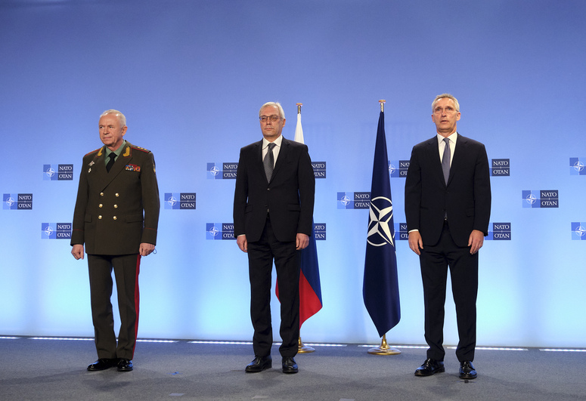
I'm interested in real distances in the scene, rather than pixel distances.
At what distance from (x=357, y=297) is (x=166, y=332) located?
1796mm

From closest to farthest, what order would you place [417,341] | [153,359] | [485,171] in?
[485,171], [153,359], [417,341]

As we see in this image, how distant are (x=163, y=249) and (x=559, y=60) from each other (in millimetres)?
3971

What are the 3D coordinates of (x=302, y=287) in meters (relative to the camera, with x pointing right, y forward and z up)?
(0.08, 4.47, -0.71)

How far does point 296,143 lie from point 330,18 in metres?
1.99

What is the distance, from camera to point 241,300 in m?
5.02

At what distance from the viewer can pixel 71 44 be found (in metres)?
5.45

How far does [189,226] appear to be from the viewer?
16.9ft

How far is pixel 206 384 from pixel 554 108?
12.2 ft

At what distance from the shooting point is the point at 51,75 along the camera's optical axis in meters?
5.45

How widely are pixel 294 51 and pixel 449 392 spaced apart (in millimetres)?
3420

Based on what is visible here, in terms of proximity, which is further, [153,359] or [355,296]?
[355,296]

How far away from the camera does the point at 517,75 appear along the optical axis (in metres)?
4.83

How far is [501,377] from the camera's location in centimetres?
333

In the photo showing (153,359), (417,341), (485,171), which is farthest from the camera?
(417,341)

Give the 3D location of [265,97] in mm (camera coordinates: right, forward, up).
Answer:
(-266, 5172, 977)

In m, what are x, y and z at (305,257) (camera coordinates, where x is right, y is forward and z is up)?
(0.11, 4.48, -0.47)

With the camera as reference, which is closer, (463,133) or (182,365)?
(182,365)

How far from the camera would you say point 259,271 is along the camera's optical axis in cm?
358

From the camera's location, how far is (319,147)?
16.5 ft

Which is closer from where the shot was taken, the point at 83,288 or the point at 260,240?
the point at 260,240

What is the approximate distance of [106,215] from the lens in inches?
142

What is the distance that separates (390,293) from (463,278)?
1132 mm
